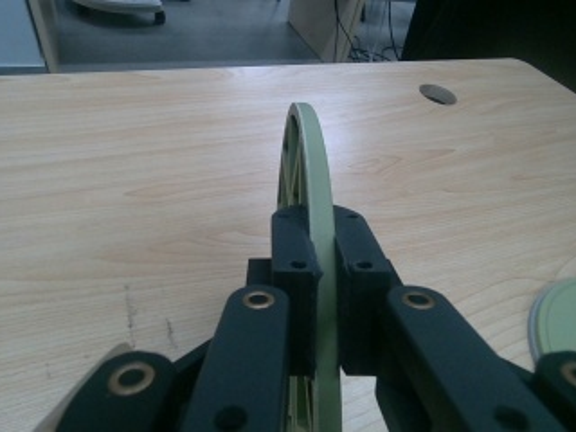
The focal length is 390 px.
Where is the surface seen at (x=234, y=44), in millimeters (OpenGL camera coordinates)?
(-243, 784, -1769)

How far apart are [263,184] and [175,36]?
1649 mm

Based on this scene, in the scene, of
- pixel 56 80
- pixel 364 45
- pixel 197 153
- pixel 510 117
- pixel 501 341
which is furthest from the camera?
pixel 364 45

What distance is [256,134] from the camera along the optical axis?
0.37m

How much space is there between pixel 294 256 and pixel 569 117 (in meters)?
0.59

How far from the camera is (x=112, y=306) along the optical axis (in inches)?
8.97

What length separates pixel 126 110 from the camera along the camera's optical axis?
0.36m

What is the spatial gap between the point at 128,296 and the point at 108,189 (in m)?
0.10

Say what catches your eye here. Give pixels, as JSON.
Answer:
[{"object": "plate", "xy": [306, 152]}]

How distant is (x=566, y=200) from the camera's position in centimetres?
39.0

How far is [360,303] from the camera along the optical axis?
80mm

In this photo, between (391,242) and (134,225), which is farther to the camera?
(391,242)

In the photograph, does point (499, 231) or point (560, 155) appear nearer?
point (499, 231)

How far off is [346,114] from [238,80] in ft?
0.41

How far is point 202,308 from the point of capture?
0.779 feet

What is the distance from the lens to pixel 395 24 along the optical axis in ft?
6.05

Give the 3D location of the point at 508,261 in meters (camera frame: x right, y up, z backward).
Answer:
(0.176, -0.037, -0.317)

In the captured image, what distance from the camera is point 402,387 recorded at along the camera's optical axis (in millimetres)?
71
